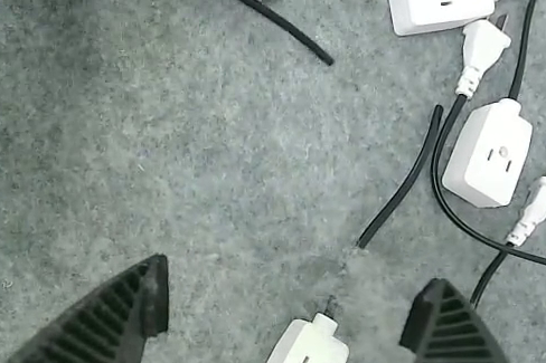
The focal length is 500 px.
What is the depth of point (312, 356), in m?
0.241
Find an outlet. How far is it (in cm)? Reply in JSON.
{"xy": [488, 155], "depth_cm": 25.9}
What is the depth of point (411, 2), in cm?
25.6
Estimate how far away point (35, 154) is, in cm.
23.7
